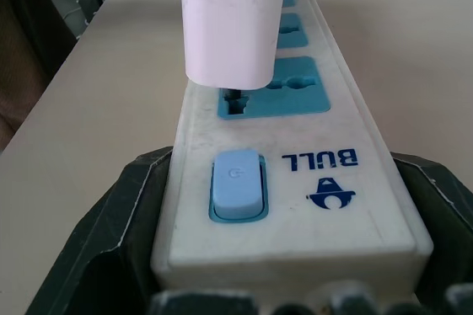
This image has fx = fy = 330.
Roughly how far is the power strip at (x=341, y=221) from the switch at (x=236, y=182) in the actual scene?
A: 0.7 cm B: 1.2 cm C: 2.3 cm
C
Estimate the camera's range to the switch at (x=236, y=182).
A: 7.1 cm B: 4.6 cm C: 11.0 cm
A
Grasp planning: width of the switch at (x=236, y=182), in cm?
1.0 cm
